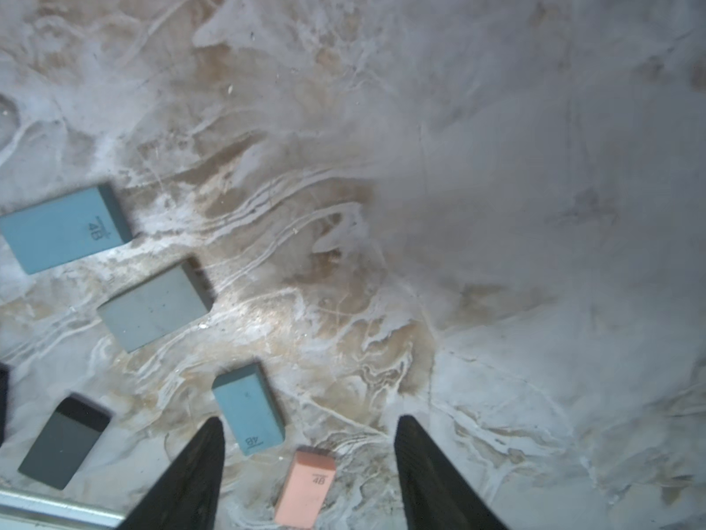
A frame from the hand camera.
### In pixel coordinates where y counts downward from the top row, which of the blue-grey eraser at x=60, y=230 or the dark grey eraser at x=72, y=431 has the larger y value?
the dark grey eraser

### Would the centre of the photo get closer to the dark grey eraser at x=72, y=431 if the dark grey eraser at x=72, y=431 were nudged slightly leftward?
no

